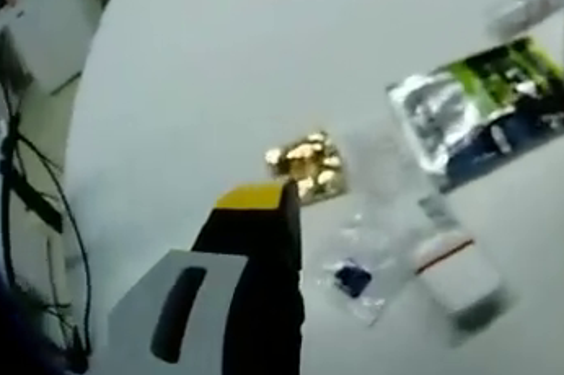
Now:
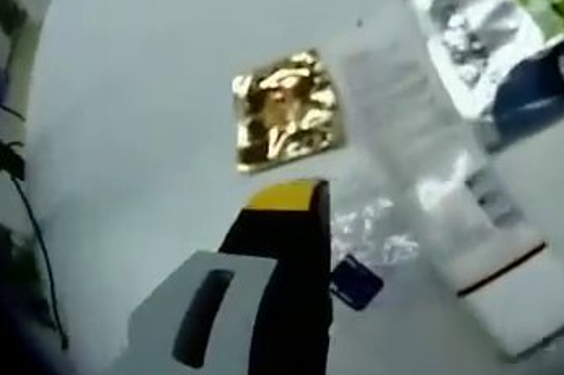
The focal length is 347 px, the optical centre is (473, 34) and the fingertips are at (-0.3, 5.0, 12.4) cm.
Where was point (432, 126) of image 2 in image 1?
[403, 176]
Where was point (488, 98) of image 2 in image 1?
[442, 159]
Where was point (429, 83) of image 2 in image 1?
[401, 150]
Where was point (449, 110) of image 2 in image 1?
[415, 166]
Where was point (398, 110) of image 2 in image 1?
[381, 167]
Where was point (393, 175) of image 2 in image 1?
[378, 204]
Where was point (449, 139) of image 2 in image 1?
[414, 184]
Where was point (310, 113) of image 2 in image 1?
[323, 172]
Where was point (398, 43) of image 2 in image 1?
[379, 125]
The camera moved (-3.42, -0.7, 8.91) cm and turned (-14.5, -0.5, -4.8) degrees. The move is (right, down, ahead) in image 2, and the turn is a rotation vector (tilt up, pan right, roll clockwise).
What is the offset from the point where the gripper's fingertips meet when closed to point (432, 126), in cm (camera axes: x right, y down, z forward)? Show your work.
In image 1: (403, 176)
Lens distortion: too large to triangulate
Depth by eye ~ 14.6 cm
Right of the camera = (x - centre x) * depth / focal length = (432 - 473) * 14.6 / 347 = -1.7 cm
Down from the camera = (y - centre y) * depth / focal length = (126 - 34) * 14.6 / 347 = 3.9 cm
Offset = (right, down, depth) - fingertips = (-1.7, 3.9, 14.6) - (-0.3, 5.0, 12.4) = (-1.4, -1.1, 2.2) cm
Is that point where the fingertips would close? no
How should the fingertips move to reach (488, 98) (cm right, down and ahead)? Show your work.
In image 1: (442, 159)
Lens distortion: small
Without the rotation = (442, 159) rotated by (14.5, 0.5, 4.8) degrees = (440, 64)
Disparity in x = 440 - 488 = -48 px
Pixels from centre = 440 - 473 = -33 px
Depth = (focal length * move right - pixels from centre * move ahead) / disparity = (347 * (-3.42) - (-33) * 8.91) / (-48) = (-1186.74 - (-294.03)) / (-48) = -892.71 / (-48) = 18.6 cm
Right of the camera = (x - centre x) * depth / focal length = (488 - 473) * 18.6 / 347 = 0.8 cm
Down from the camera = (y - centre y) * depth / focal length = (98 - 34) * 18.6 / 347 = 3.4 cm
Offset = (right, down, depth) - fingertips = (0.8, 3.4, 18.6) - (-0.3, 5.0, 12.4) = (1.1, -1.6, 6.2) cm
Is that point where the fingertips would close? no
